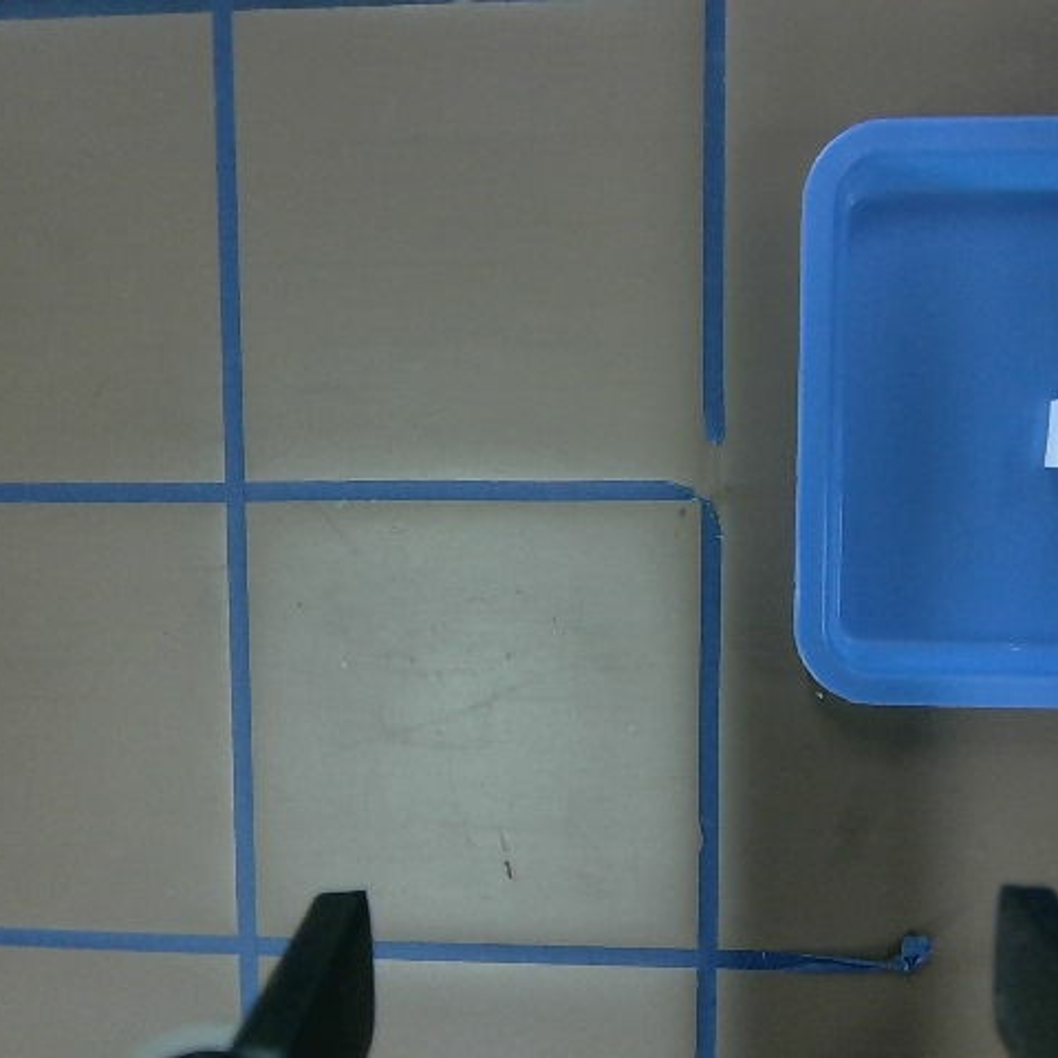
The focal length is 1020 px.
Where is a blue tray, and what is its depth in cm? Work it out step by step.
Position in the image: (1003, 265)
Edges: (1052, 120), (1052, 704)
Size in pixels = 704 - 120 = 584 px
Physical size ≈ 26.4 cm
Depth = focal length · physical size / size in pixels = 1020 · 26.4 / 584 = 46.1 cm
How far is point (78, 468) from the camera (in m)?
0.53
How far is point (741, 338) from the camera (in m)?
0.50
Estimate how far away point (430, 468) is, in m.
0.52
